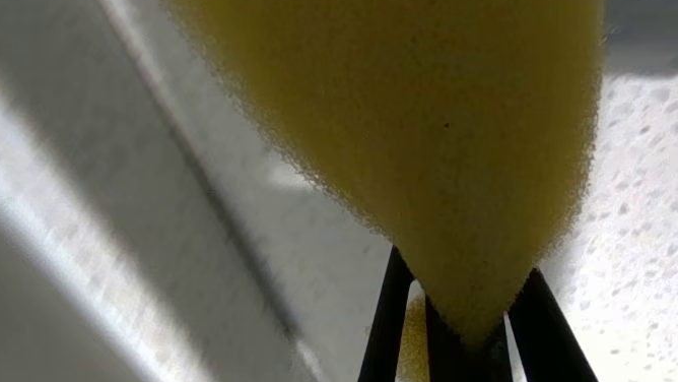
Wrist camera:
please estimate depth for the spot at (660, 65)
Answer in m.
0.141 meters

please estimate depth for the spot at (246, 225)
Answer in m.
0.193 meters

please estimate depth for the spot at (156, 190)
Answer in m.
0.165 meters

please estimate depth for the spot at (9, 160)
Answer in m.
0.134 meters

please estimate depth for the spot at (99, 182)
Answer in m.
0.148 meters

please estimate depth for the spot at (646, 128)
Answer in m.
0.154 meters

